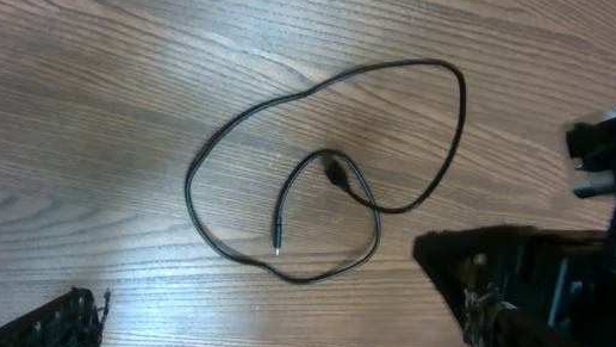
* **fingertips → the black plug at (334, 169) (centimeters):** 28.6
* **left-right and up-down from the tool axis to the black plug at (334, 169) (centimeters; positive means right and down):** [4.3, 8.9]
